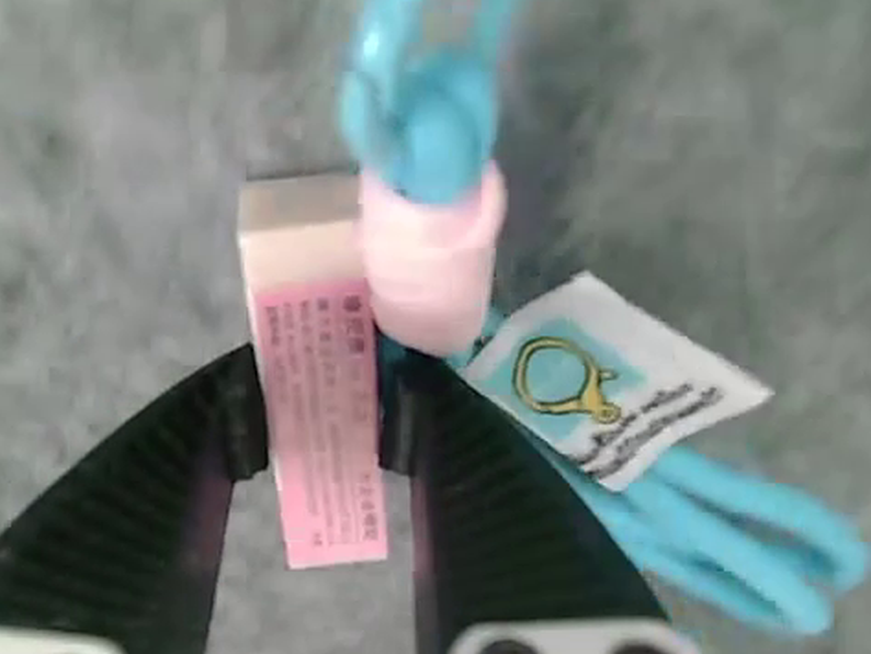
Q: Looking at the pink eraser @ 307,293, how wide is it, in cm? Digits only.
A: 1.6
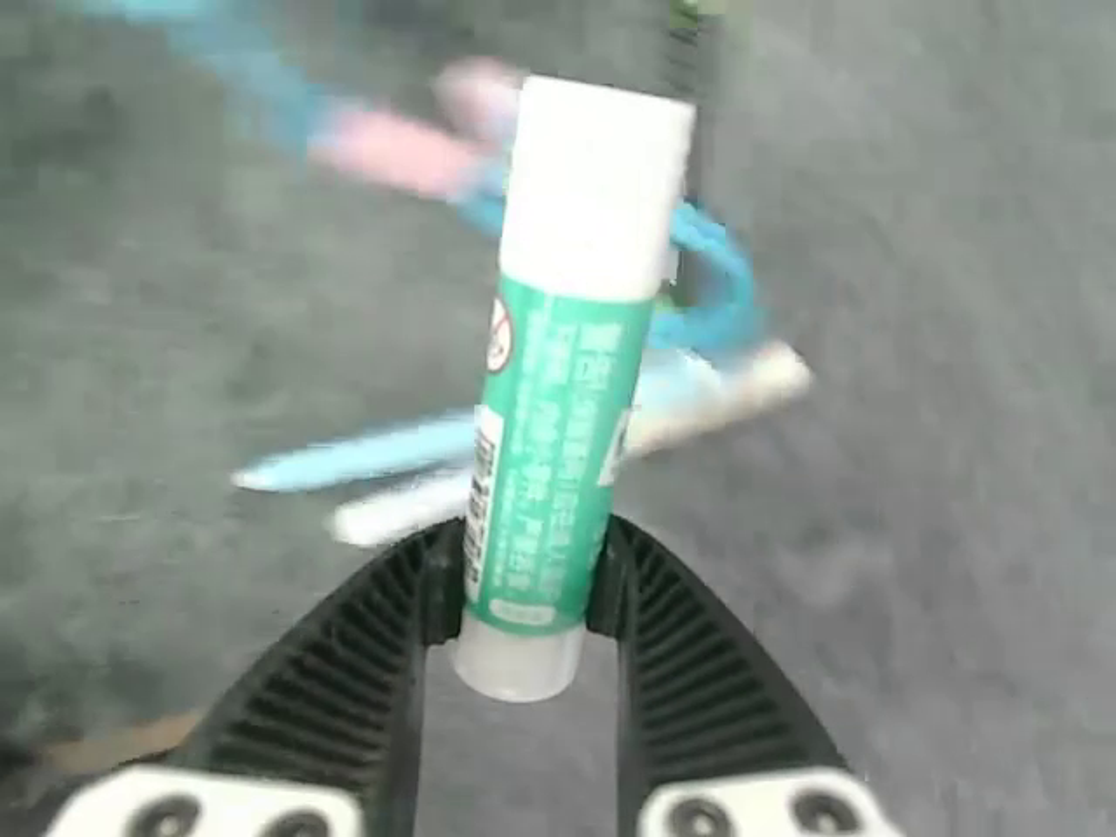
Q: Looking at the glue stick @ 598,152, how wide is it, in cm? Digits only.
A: 2.0
